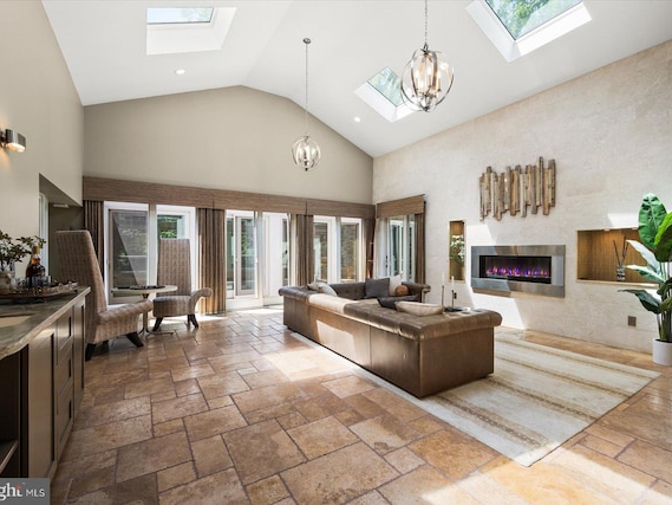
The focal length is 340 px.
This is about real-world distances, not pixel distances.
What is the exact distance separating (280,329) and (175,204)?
3152mm

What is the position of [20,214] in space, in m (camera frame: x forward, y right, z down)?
(2.87, -2.57, -0.31)

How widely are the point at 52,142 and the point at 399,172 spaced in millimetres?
6206

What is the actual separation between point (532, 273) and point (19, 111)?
21.0 ft

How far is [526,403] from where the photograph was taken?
276 cm

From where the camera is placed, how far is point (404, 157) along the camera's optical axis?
7.77 metres

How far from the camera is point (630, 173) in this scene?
13.8ft

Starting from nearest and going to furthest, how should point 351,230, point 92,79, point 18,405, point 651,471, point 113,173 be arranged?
point 18,405, point 651,471, point 92,79, point 113,173, point 351,230

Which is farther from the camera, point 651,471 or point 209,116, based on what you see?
point 209,116

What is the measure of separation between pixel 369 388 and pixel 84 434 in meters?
2.14

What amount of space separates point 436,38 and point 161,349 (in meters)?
5.65

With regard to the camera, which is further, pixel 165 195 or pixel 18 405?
pixel 165 195

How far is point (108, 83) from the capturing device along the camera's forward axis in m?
5.19

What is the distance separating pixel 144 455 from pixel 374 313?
2.05m

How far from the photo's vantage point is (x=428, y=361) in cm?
288

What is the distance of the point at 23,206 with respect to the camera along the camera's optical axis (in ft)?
9.54

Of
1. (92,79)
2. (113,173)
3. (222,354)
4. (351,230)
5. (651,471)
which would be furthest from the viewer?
(351,230)

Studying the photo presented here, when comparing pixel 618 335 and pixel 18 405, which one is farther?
pixel 618 335

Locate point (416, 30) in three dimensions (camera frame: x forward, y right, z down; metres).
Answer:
(4.83, 1.15, -3.17)

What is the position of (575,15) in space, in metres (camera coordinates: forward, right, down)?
(4.06, 2.92, -2.87)

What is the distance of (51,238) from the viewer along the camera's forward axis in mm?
5686

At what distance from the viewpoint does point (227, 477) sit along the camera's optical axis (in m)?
1.91

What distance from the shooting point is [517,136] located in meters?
5.44
